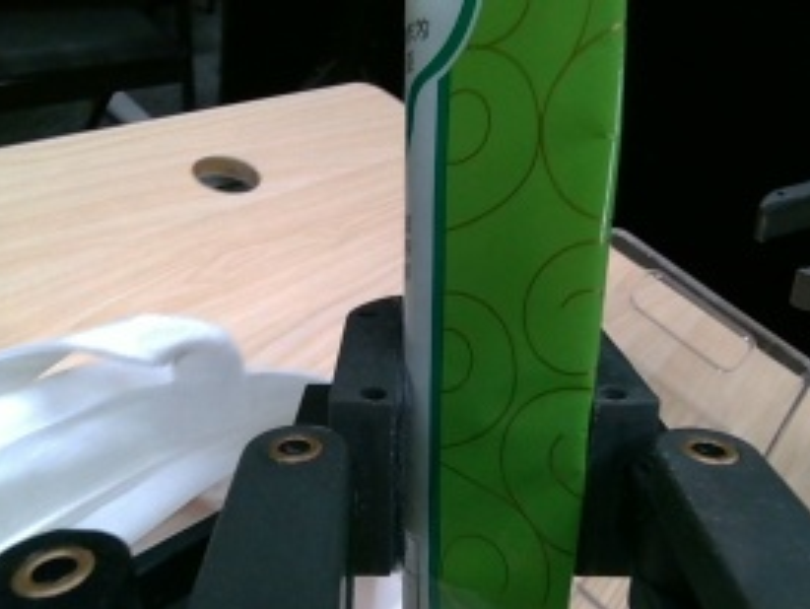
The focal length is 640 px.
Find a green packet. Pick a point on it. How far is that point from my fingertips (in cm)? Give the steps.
Where the fingertips would meet: at (479, 366), depth ~ 11.2 cm
Green packet: at (512, 60), depth ~ 6.8 cm
Ahead = object depth - fingertip depth = 6.8 - 11.2 = -4.4 cm
Right of the fingertips ~ 0.0 cm
Down from the fingertips ~ -3.3 cm
Distance = sqrt(ahead**2 + right**2 + down**2) = sqrt((-4.4)**2 + 0.0**2 + (-3.3)**2) = 5.5 cm
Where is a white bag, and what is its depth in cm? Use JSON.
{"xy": [93, 424], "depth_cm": 21.4}
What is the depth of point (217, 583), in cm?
5.6
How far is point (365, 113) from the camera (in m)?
0.613
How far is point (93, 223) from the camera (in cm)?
40.2
